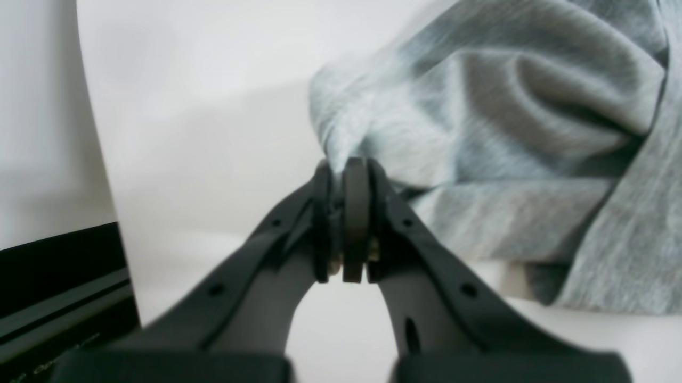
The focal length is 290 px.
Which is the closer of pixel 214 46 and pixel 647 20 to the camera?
pixel 647 20

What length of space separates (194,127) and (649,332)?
34.0 cm

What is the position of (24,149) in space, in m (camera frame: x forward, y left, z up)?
(0.320, 0.364, 0.051)

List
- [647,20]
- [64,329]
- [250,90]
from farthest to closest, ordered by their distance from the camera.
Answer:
[64,329] > [250,90] > [647,20]

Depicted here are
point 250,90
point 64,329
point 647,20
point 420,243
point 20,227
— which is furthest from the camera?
point 64,329

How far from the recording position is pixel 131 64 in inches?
8.86

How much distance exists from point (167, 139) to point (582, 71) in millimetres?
276

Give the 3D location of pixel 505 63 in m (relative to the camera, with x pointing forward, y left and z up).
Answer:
(0.150, -0.083, 0.069)

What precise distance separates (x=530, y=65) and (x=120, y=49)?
287 mm

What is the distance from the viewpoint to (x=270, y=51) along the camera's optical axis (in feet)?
0.678

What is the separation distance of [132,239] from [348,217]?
241 millimetres

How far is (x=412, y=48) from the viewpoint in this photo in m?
0.166

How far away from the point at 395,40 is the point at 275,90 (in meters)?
0.090

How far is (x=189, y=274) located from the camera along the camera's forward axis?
243 mm

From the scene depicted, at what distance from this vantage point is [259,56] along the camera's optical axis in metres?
0.209

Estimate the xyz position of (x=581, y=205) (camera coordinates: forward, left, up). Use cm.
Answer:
(15.6, -12.7, -0.6)

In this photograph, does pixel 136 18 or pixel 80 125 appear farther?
pixel 80 125

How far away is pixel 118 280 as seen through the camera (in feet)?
3.118

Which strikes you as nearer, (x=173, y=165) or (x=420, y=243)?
(x=420, y=243)

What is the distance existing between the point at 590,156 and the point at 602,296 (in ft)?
0.263

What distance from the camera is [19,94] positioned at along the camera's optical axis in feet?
1.025

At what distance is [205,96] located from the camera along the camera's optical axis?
0.723 feet

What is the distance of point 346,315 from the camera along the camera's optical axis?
0.729 ft
